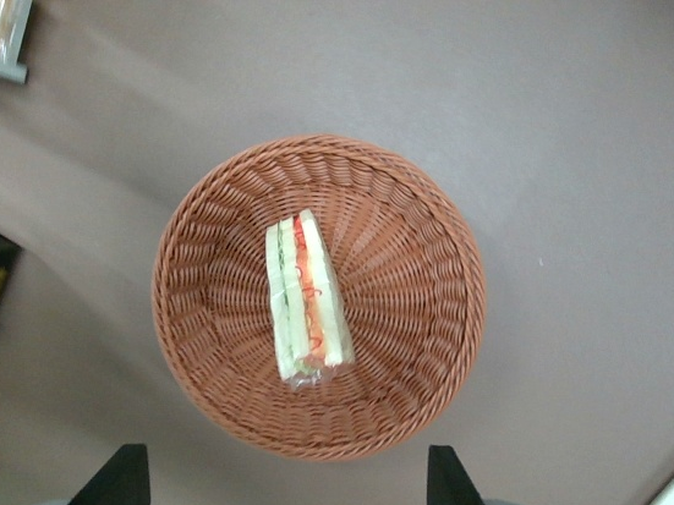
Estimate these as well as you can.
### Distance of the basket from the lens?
45.0 cm from the camera.

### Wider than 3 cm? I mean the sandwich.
Yes.

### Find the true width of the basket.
Roughly 29.2 cm.

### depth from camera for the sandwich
I'd say 37.2 cm.

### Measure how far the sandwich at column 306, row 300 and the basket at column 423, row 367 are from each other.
About 14.8 cm, straight-line.

